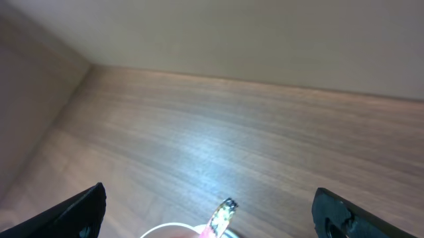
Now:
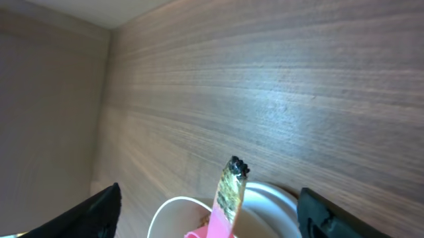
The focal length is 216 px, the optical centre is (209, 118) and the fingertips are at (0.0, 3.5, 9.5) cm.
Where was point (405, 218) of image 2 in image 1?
out of view
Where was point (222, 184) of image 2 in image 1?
[217, 213]
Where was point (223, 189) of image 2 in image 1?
[218, 216]
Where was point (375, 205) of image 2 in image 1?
out of view
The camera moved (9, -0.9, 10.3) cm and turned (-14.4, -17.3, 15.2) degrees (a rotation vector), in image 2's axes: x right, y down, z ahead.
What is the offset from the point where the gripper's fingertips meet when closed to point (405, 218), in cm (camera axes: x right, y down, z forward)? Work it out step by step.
Match in image 1: out of view, so can't triangulate
Depth ~ 15.3 cm
Right of the camera ~ 14.1 cm
Down from the camera ~ 7.2 cm
From the fingertips = (right, down, depth) - fingertips = (14.1, 7.2, 15.3) - (0.0, 3.5, 9.5) = (14.1, 3.7, 5.8) cm
Would the fingertips close on that exact spot? no
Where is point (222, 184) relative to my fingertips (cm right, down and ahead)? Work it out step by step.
Match in image 1: (217, 213)
Lens distortion: small
Without the rotation = (217, 213) rotated by (14.4, 17.3, -15.2) degrees = (300, 144)
Shift in x = 300 - 222 = 78 px
Pixels from centre = 300 - 209 = 91 px
Depth = (focal length * move right - pixels from centre * move ahead) / shift = (216 * 9 - 91 * 10.3) / 78 = (1944 - 937.3) / 78 = 1006.7 / 78 = 12.9 cm
Right of the camera = (x - centre x) * depth / focal length = (222 - 209) * 12.9 / 216 = 0.8 cm
Down from the camera = (y - centre y) * depth / focal length = (184 - 118) * 12.9 / 216 = 3.9 cm
From the fingertips = (right, down, depth) - fingertips = (0.8, 3.9, 12.9) - (0.0, 3.5, 9.5) = (0.8, 0.4, 3.4) cm
Would the fingertips close on that exact spot? no
